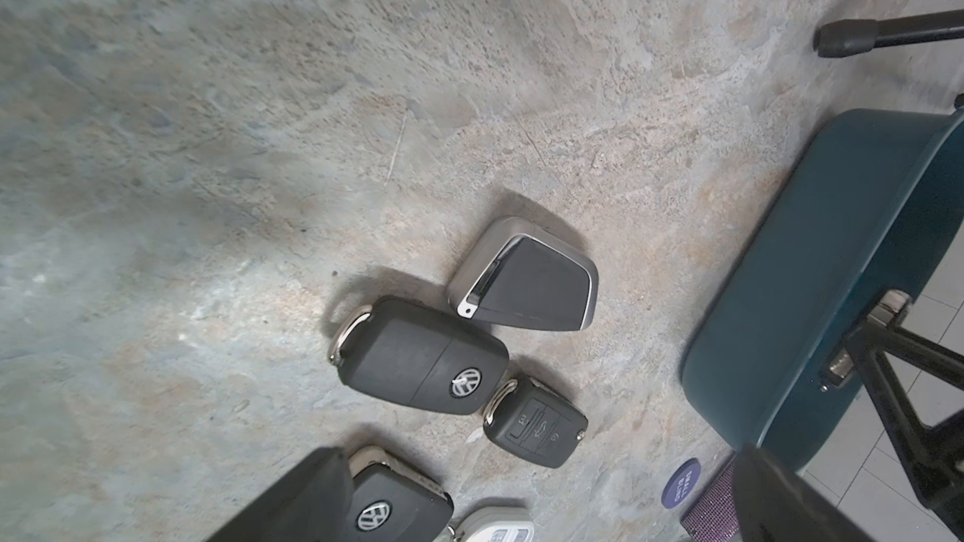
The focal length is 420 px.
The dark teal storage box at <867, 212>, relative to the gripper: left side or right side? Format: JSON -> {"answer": "right"}
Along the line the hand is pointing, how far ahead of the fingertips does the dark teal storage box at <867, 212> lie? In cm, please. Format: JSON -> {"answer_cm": 14.5}
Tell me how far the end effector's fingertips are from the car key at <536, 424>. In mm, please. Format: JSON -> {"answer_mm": 108}
